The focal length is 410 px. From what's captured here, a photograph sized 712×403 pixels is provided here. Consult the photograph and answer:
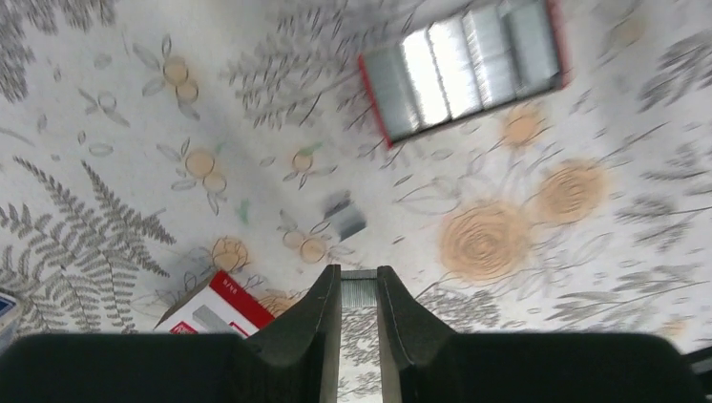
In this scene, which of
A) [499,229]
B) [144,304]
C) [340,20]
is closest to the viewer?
[340,20]

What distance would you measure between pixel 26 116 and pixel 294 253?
121 mm

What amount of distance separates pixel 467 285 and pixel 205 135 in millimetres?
134

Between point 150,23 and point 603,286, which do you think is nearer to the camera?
point 150,23

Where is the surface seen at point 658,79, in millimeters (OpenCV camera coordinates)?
(116, -47, 154)

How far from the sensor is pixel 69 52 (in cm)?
15.9

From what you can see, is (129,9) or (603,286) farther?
(603,286)

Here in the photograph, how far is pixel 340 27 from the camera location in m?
0.152

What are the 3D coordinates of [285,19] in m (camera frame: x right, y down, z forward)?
(-0.025, -0.066, 0.152)

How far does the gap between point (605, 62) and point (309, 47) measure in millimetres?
112

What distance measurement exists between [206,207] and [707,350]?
0.262 metres

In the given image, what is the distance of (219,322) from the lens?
18.5 centimetres

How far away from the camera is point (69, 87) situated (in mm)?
164

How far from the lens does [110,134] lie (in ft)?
0.560

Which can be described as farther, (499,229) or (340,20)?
(499,229)

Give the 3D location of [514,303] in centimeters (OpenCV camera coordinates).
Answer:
(7.7, 5.0, 19.5)

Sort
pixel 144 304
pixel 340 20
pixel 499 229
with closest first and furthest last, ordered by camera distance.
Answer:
pixel 340 20 → pixel 499 229 → pixel 144 304

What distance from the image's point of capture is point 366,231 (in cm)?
18.3

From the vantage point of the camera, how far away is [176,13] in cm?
15.3

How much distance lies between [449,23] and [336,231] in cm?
9.5

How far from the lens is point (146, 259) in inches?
7.59

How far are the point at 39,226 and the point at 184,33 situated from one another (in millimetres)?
114

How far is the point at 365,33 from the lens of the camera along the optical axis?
15.3cm
